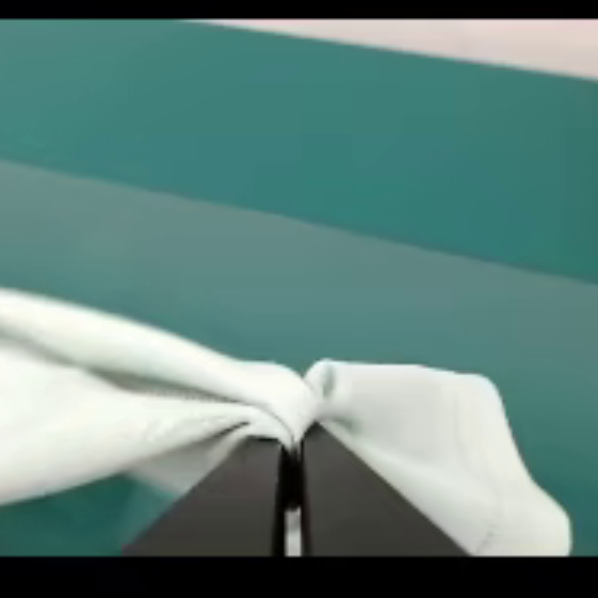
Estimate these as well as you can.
### Quick one: depth of pixel (330, 516)? Round it.
around 5 inches

### Find the depth of pixel (330, 503). Round it.
around 5 inches

### How far into the scene is pixel (260, 516), counting from the camera? Round it.
around 4 inches

### How far back from the lens is pixel (251, 481)? Round it.
around 5 inches

### camera to pixel (401, 506) distance pls
Round it.
around 5 inches

### Compute the norm of the vector from pixel (404, 532) to pixel (212, 516). Round it.
around 1 inch

### how far between pixel (401, 506) and pixel (251, 481)
Round it.
around 1 inch

### What is the distance between the camera and pixel (212, 516)? Round it.
around 4 inches

